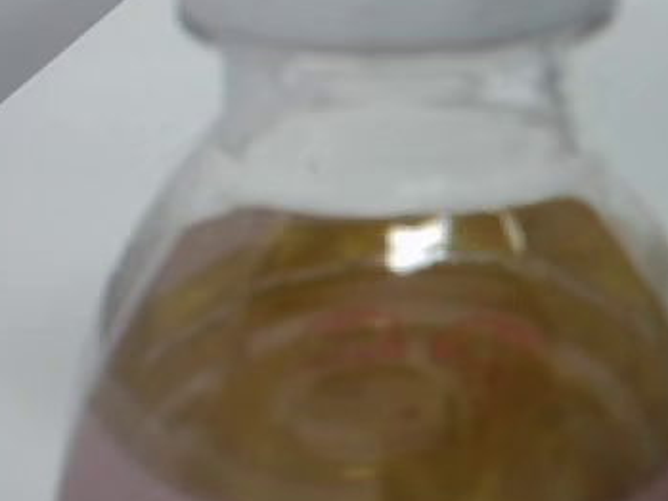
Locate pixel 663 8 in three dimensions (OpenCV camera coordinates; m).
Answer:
(0.154, -0.113, 0.443)

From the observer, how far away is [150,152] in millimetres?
460

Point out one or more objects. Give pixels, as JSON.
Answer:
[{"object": "bottle", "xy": [402, 498]}]

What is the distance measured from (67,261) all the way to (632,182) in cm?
23.2

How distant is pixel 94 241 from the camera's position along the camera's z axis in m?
0.409

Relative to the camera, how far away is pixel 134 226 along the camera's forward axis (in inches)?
16.15

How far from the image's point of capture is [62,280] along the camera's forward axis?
1.292 feet

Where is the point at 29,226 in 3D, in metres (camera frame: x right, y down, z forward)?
(-0.136, -0.010, 0.432)

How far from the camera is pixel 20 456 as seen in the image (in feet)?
1.048

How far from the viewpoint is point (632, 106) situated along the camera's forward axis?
15.34 inches

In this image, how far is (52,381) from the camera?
34.5cm

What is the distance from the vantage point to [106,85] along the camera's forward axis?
0.529 meters
